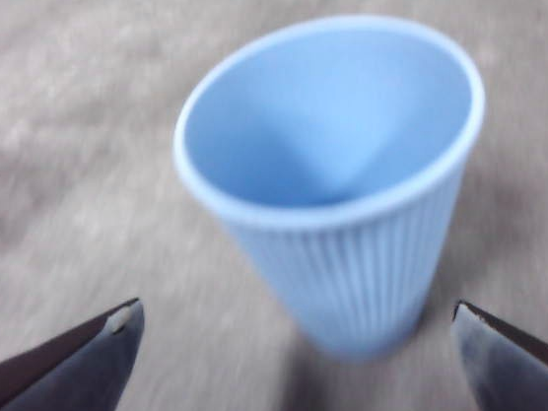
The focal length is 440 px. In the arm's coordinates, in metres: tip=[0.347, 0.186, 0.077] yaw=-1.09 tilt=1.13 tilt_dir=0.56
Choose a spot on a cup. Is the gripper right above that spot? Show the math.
Cup: at (332, 186)
Where the gripper would land: (300, 310)
Gap right in the picture ≈ 0.012 m
Gap up in the picture ≈ 0.064 m
Picture right, in the arm's axes = (cos(yaw), sin(yaw)) = (cos(-1.09), sin(-1.09)) = (0.462, -0.887)
Picture up, in the arm's axes = (-sin(yaw), cos(yaw)) = (0.887, 0.462)
Move = gap right × picture right + gap up × picture up = 0.012 × (0.462, -0.887) + 0.064 × (0.887, 0.462) = (0.062, 0.019) m
New position = tip + move = (0.347, 0.186) + (0.062, 0.019) = (0.409, 0.205) m
Distance to move = √(0.062² + 0.019²) = 0.065 m
Lined up (within 0.02 m)? 0.065 ≥ 0.02, so no
